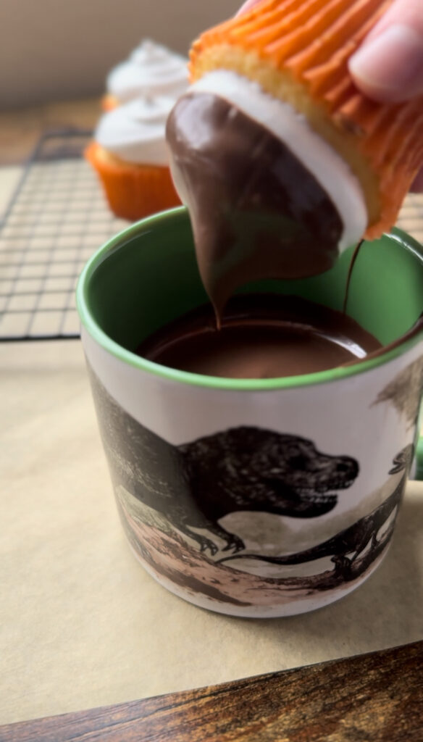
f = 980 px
dist the chocolate-dipped frosting near (246,198) to the cupcake near (133,158):
11 inches
closer to viewer the swirled white frosting near (296,144) vs the cupcake near (133,158):
the swirled white frosting
the cupcake near (133,158) long side:
2 inches
depth at the pleated cupcake wrapper near (132,185):
20 inches
